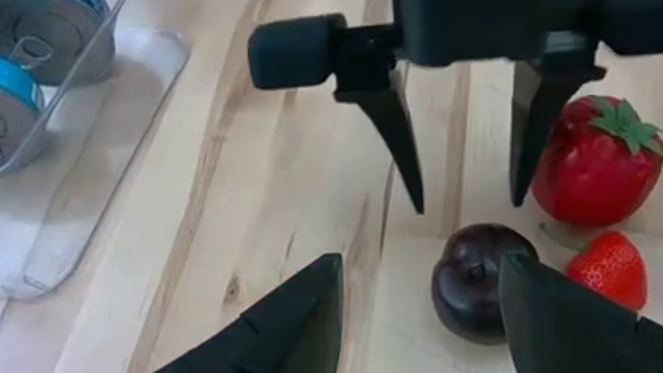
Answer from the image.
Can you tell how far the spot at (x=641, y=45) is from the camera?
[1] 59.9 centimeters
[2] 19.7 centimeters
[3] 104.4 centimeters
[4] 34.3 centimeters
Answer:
[2]
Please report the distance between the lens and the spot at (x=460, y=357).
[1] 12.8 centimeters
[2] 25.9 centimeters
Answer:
[2]
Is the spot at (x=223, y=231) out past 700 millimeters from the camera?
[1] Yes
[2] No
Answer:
[2]
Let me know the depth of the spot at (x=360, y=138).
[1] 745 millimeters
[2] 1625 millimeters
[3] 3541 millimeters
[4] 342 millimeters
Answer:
[4]
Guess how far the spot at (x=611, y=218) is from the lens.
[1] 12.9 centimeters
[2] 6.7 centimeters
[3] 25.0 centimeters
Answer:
[3]
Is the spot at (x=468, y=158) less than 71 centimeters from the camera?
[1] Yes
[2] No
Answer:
[1]
